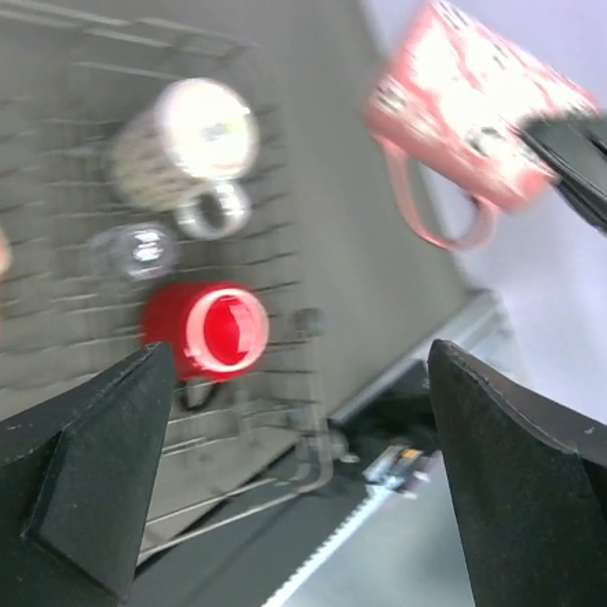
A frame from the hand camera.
### The salmon mug located at (449,101) is where the dish rack located at (11,90) needs to go. Does it have to move closer to the camera or farther from the camera?
closer

### From the camera's view, does the salmon mug located at (449,101) sit to the right or to the left of the dish rack located at (11,90)?
right

